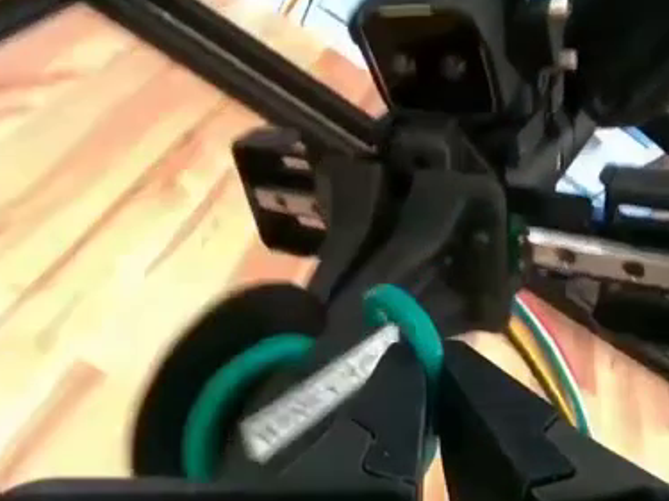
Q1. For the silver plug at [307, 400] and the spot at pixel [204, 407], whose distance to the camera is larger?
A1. The spot at pixel [204, 407] is more distant.

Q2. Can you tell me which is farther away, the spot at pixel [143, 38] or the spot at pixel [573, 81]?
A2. It's the spot at pixel [143, 38].

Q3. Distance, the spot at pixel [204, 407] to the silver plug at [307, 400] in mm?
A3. Somewhere around 32 millimeters.

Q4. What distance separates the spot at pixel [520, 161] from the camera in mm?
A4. The camera is 198 millimeters from the spot at pixel [520, 161].

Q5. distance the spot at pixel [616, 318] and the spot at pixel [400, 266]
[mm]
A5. I'd say 76 millimeters.

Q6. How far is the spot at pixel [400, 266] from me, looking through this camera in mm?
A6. Depth: 171 millimeters.

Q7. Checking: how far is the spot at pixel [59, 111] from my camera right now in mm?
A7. Approximately 427 millimeters.

